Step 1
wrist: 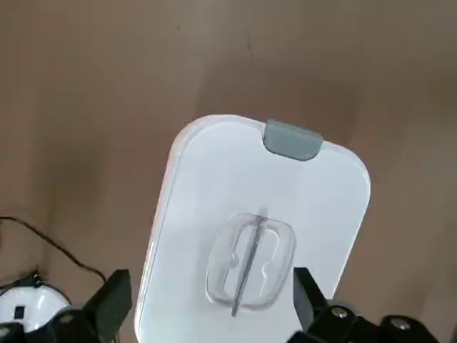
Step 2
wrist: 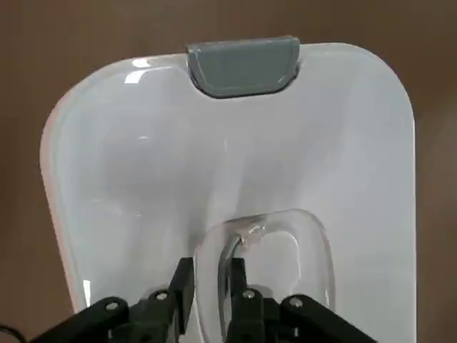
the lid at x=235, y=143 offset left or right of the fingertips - 1.2 cm right
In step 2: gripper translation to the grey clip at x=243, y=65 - 1.6 cm right, 11.4 cm up and 1.4 cm forward
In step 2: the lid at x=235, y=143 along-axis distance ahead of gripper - 1.5 cm
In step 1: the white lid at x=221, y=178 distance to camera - 30.6 cm
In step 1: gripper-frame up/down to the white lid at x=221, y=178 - 3.0 cm up
